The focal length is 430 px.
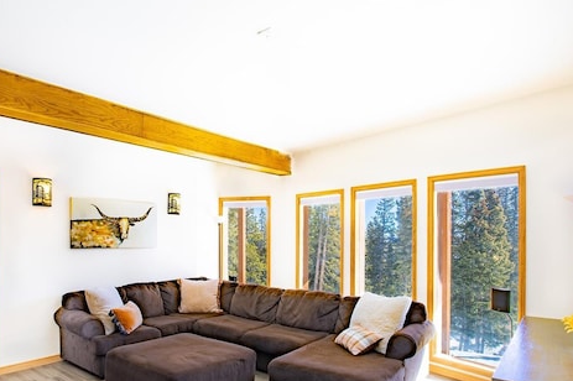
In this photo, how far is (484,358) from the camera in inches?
171

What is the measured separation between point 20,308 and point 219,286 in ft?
7.78

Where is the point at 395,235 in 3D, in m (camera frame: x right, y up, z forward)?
(1.28, -0.53, 5.14)

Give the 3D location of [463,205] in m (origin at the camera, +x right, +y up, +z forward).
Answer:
(1.83, -0.16, 4.54)

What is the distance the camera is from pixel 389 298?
4192mm

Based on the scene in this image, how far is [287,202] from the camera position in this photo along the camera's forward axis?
20.5ft

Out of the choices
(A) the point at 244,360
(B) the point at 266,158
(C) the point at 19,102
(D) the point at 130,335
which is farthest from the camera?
(B) the point at 266,158

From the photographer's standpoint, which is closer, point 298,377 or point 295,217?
point 298,377

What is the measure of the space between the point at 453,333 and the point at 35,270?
4543mm

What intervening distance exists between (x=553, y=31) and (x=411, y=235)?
2.71 m

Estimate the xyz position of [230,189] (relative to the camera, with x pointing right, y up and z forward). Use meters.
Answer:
(-0.92, 0.01, 6.94)

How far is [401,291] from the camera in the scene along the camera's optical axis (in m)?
5.04

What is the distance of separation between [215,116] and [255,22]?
6.38 ft

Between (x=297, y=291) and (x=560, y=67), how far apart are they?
344cm

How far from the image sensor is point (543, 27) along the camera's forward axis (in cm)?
263

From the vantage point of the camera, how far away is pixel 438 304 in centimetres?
471

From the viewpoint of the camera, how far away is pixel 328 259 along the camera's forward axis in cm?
578

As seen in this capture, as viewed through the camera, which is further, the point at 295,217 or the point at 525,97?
the point at 295,217

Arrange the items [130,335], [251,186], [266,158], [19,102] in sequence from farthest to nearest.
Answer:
[251,186], [266,158], [130,335], [19,102]

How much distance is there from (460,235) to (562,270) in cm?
95

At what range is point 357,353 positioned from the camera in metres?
3.74

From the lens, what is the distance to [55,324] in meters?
4.75

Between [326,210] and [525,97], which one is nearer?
[525,97]
